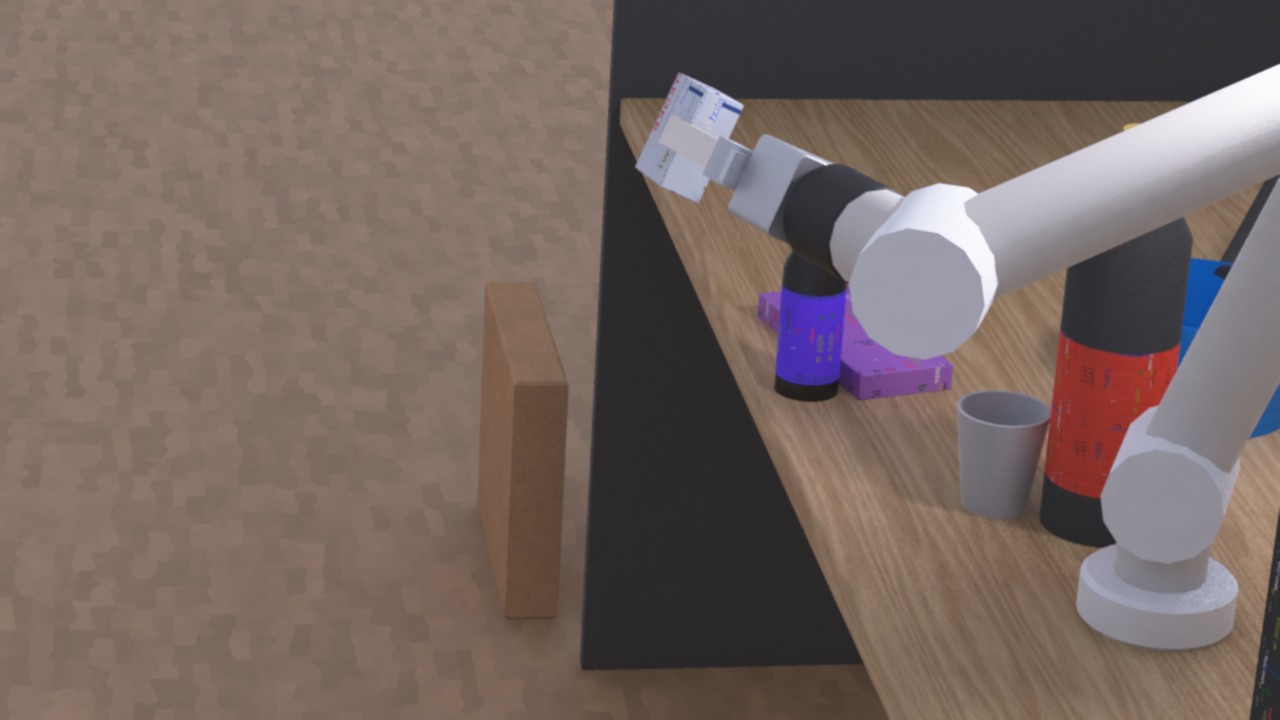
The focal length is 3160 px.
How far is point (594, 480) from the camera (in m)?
3.470
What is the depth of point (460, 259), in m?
4.761
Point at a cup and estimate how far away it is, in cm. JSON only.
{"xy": [999, 450], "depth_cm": 235.0}
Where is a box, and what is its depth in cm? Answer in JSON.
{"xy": [698, 114], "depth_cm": 217.9}
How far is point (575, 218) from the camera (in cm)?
495.9
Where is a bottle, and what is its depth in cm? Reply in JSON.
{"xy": [1110, 369], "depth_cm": 228.7}
